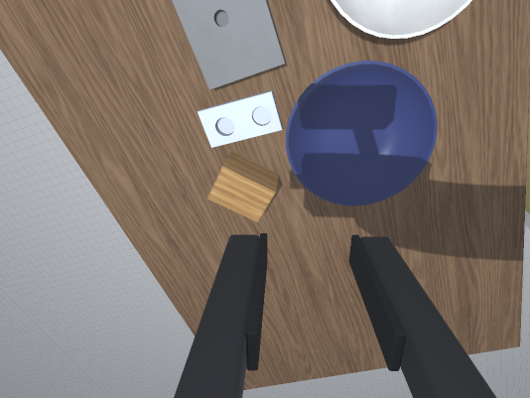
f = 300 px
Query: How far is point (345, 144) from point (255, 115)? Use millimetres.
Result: 110
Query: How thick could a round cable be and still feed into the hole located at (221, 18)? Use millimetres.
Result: 14
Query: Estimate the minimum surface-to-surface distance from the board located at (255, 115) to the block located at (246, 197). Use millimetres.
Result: 11
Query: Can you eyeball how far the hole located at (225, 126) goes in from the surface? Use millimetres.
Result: 9
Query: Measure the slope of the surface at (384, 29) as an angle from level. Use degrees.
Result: 60
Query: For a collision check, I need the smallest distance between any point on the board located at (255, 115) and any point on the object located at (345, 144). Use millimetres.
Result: 18
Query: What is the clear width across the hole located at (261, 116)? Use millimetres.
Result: 22
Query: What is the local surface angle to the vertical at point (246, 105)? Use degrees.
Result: 90
